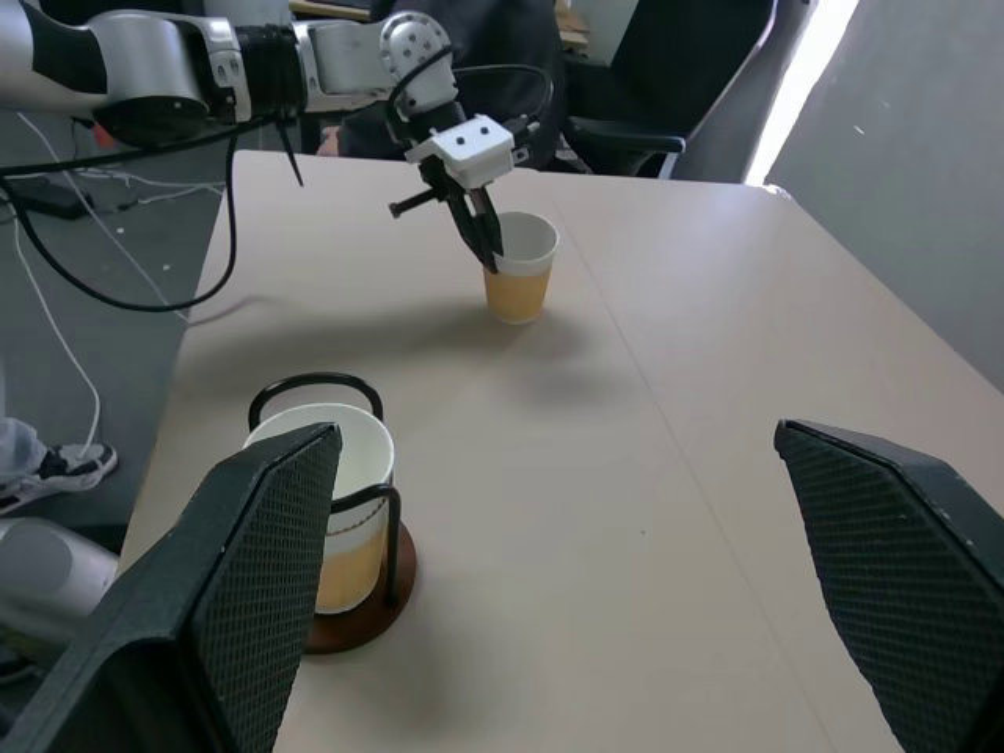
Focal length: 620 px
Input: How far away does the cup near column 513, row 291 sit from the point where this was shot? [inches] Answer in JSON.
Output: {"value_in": 22.1}
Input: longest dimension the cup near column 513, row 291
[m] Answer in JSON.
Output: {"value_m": 0.106}
